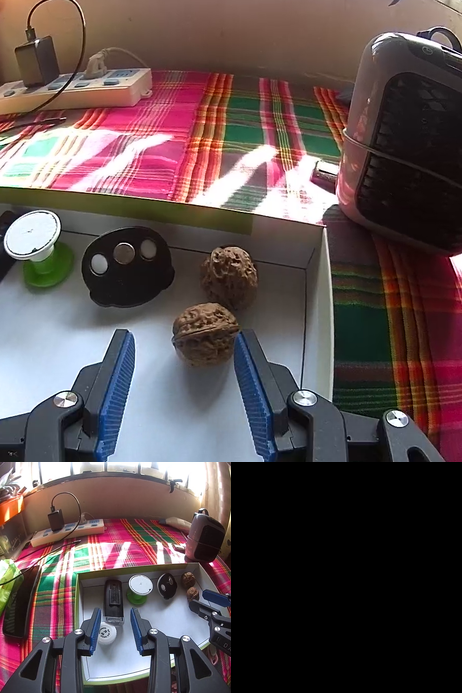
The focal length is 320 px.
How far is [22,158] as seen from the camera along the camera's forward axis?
25.0 centimetres

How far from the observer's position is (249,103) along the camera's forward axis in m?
0.347

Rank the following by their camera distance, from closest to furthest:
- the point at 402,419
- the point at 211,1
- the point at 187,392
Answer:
the point at 402,419 → the point at 187,392 → the point at 211,1

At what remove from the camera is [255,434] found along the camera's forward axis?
0.078 metres

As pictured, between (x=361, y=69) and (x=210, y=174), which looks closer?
(x=361, y=69)

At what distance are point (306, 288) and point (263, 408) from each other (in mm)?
100

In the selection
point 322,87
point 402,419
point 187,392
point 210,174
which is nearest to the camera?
point 402,419

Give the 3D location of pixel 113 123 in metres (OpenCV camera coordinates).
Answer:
(-0.116, -0.112, 0.296)

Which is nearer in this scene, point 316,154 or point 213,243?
point 213,243

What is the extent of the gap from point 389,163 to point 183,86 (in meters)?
0.295

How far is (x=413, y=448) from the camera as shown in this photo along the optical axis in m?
0.055

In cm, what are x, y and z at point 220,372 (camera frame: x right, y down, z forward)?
(-0.4, 6.4, 13.4)

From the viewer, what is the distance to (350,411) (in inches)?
4.94

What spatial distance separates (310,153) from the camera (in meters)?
0.277

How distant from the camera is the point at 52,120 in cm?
29.8

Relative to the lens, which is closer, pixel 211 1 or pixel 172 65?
pixel 211 1

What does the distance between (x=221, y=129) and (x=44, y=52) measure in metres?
0.263

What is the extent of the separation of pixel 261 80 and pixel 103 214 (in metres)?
0.331

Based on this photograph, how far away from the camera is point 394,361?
0.472 feet

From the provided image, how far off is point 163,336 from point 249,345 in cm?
5.7

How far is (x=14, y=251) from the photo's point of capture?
0.437 feet

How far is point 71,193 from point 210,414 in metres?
0.138

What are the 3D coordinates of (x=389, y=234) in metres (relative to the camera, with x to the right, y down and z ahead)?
(0.107, 0.001, 0.195)
